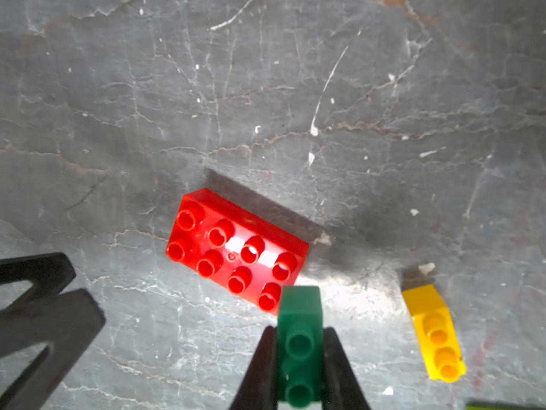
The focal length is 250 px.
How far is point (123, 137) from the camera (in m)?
0.136
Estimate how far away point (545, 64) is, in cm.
10.1
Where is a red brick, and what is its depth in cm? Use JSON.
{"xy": [236, 248], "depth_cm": 11.8}
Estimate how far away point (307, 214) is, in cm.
12.8
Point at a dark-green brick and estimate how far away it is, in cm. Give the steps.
Pixel: (299, 305)
Edge pixels: (277, 347), (322, 347)
Apparent size = 322 - 277 = 45 px
True size ~ 1.5 cm
Depth = focal length * true size / apparent size = 250 * 1.5 / 45 = 8.3 cm
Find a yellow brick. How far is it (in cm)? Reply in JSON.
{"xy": [435, 331], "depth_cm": 10.8}
